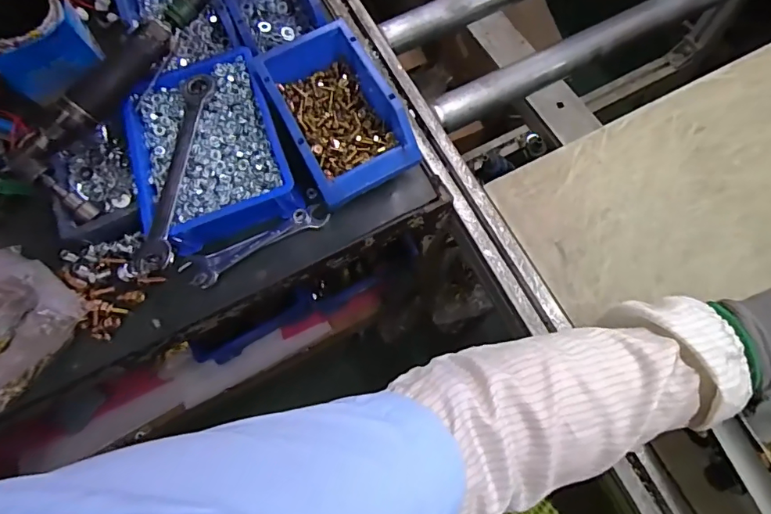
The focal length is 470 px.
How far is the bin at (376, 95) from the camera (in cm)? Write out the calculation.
Edges: (300, 37), (380, 185)
Real size across the line of sight ≈ 18.6 cm
Size in pixels = sqrt((380 - 300)^2 + (185 - 37)^2) = 168 px
Depth = focal length * real size / size in pixels = 470 * 18.6 / 168 = 52.0 cm
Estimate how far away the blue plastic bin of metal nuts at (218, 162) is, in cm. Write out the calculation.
Edges: (173, 70), (232, 238)
Real size across the line of sight ≈ 19.5 cm
Size in pixels = sqrt((232 - 173)^2 + (238 - 70)^2) = 178 px
Depth = focal length * real size / size in pixels = 470 * 19.5 / 178 = 51.5 cm
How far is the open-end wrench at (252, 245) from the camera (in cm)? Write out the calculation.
Edges: (190, 282), (329, 213)
Real size across the line of sight ≈ 16.2 cm
Size in pixels = sqrt((329 - 190)^2 + (282 - 213)^2) = 155 px
Depth = focal length * real size / size in pixels = 470 * 16.2 / 155 = 49.1 cm
